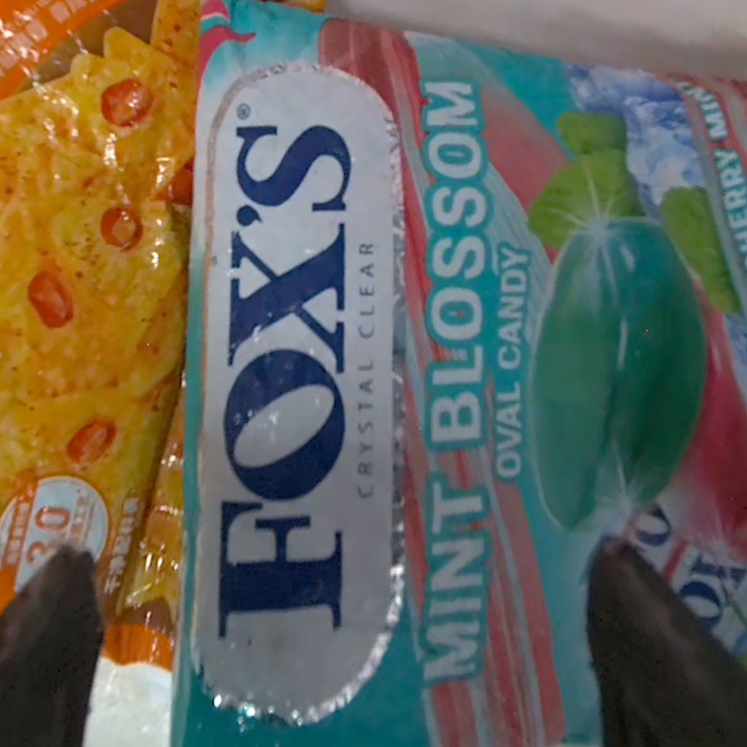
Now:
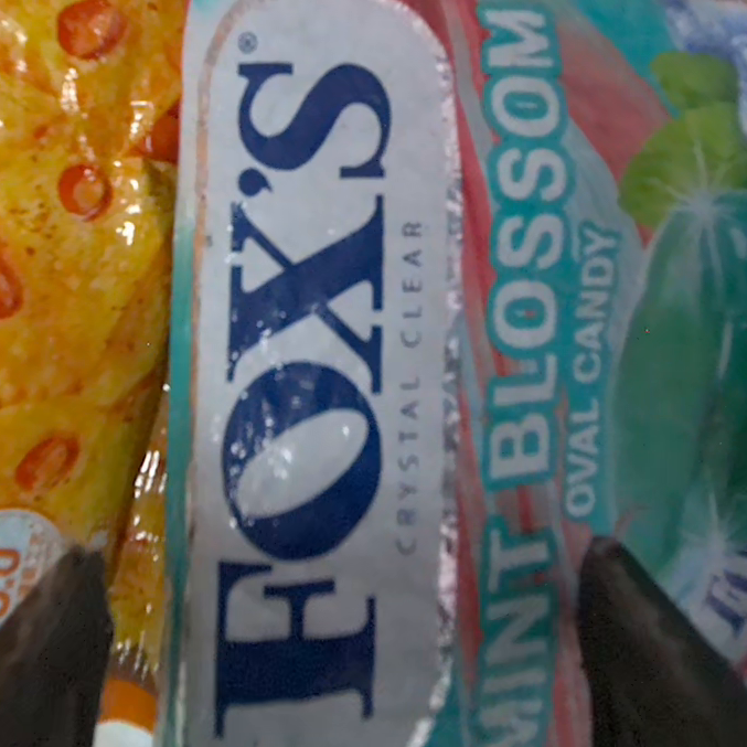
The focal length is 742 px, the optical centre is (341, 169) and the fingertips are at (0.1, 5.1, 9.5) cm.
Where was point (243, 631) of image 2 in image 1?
[240, 555]
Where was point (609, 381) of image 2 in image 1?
[528, 368]
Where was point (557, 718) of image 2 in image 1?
[493, 641]
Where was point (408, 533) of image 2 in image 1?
[367, 482]
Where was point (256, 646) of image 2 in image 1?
[250, 566]
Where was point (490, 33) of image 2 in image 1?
[428, 100]
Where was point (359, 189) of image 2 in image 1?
[326, 219]
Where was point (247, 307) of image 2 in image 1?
[243, 309]
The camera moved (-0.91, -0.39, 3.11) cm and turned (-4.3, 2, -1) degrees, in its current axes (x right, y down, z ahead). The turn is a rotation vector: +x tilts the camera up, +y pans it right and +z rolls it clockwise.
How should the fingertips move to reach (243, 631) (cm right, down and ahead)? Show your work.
Match in image 1: (240, 555)
Lens distortion: small
Without the rotation = (240, 555) rotated by (4.3, -2, 1) degrees = (211, 487)
Parallax in y = 487 - 631 = -144 px
Pixels from centre = 487 - 169 = 318 px
Depth = (focal length · move down - pixels from centre · move ahead) / parallax = (742 · (-0.39) - 318 · 3.11) / (-144) = (-289.38 - 988.98) / (-144) = -1278.36 / (-144) = 8.9 cm
Right of the camera ≈ -1.2 cm
Down from the camera ≈ 5.2 cm
From the fingertips = (right, down, depth) - fingertips = (-1.2, 5.2, 8.9) - (0.1, 5.1, 9.5) = (-1.3, 0.1, -0.6) cm
Between the fingers? yes
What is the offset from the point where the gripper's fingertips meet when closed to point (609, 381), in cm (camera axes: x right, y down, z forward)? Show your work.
Match in image 1: (528, 368)
Lens distortion: small
Without the rotation = (528, 368) rotated by (4.3, -2, 1) degrees = (495, 311)
Parallax in x = 495 - 609 = -114 px
Pixels from centre = 495 - 341 = 154 px
Depth = (focal length · move right - pixels from centre · move ahead) / parallax = (742 · (-0.91) - 154 · 3.11) / (-114) = (-675.22 - 478.94) / (-114) = -1154.16 / (-114) = 10.1 cm
Right of the camera ≈ 3.7 cm
Down from the camera ≈ 2.7 cm
From the fingertips = (right, down, depth) - fingertips = (3.7, 2.7, 10.1) - (0.1, 5.1, 9.5) = (3.6, -2.4, 0.6) cm
Between the fingers? no
